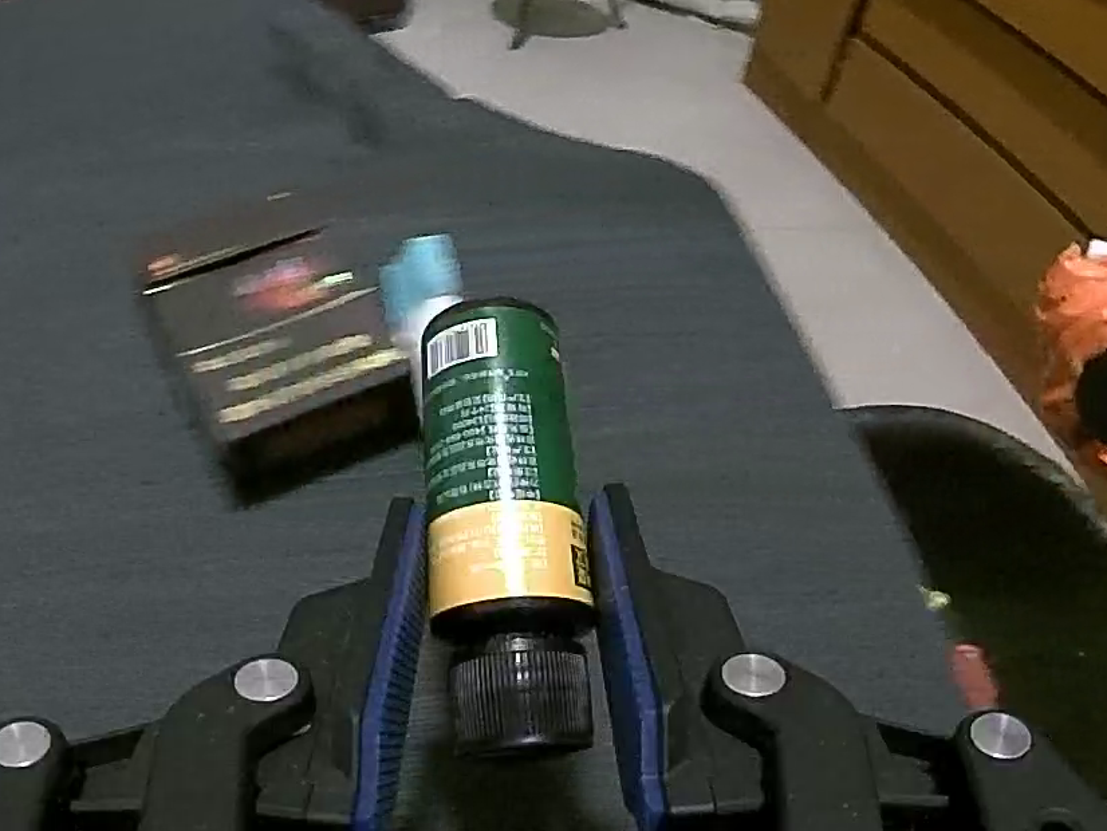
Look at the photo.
Which way should the dark box located at x=296, y=382 slide to reach the farther side edge of the photo, left or right?
[A] right [B] left
Answer:
A
To slide the dark box located at x=296, y=382 toward the centre of the photo, which side of it should I push, left or right?
[A] right [B] left
Answer:
B
